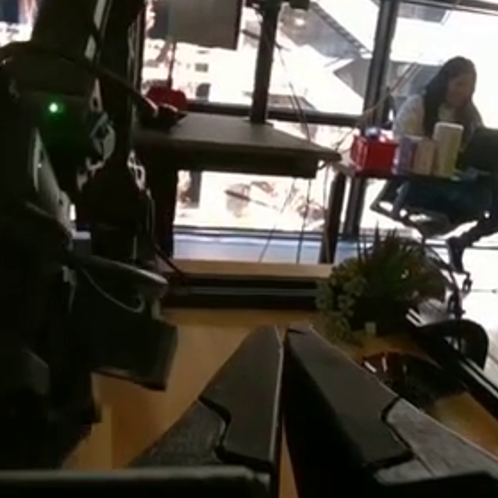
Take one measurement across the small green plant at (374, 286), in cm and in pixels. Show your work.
True size ≈ 9.8 cm
Opposite edges: (356, 257), (397, 324)
Apparent size = √((397 - 356)² + (324 - 257)²) = 79 px
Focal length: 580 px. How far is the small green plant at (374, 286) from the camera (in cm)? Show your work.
Distance from the camera = focal length × true size / apparent size = 580 × 9.8 / 79 = 71.9 cm
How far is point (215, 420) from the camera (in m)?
0.067
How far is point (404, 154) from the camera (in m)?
2.509
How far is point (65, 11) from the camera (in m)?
0.384
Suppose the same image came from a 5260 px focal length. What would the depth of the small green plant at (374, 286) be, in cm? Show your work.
Distance from the camera = focal length × true size / apparent size = 5260 × 9.8 / 79 = 652.5 cm
